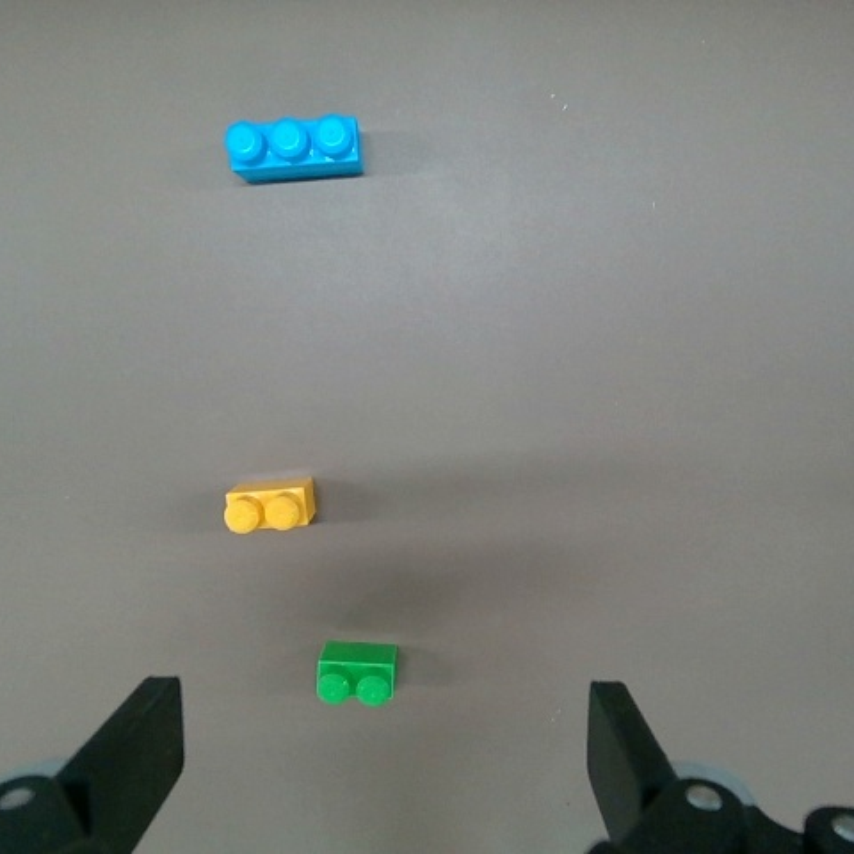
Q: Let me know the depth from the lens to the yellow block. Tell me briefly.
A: Roughly 21.1 inches.
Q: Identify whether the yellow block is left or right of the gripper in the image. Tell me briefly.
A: Left, judging by the image.
